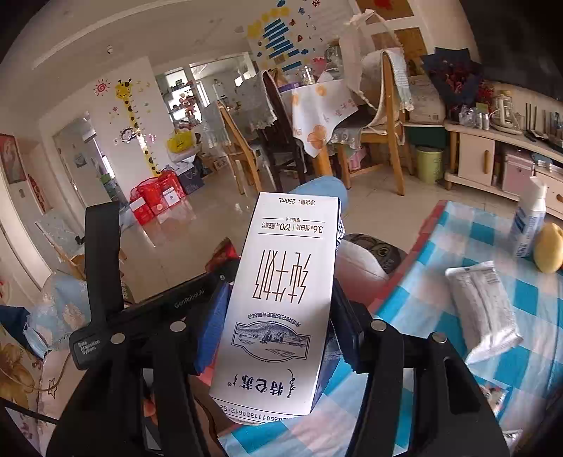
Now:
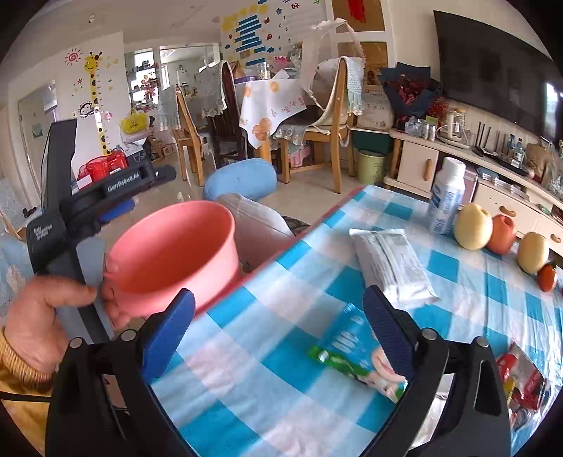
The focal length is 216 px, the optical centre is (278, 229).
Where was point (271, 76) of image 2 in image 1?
[315, 80]
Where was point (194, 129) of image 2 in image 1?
[245, 143]
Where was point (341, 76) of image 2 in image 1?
[387, 71]
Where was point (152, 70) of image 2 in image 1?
[188, 88]
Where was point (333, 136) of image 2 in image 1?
[390, 136]
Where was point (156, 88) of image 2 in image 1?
[195, 105]
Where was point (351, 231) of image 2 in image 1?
[447, 271]
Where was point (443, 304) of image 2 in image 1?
[525, 342]
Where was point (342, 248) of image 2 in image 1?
[438, 289]
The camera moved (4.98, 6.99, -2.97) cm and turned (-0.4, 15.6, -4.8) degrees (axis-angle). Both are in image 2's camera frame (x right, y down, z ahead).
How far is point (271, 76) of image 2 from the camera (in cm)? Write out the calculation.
In image 1: (315, 80)
Lens distortion: too large to triangulate
Depth ≈ 113.6 cm
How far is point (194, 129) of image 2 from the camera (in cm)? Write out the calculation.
In image 1: (245, 143)
Lens distortion: too large to triangulate
Depth ≈ 146.9 cm
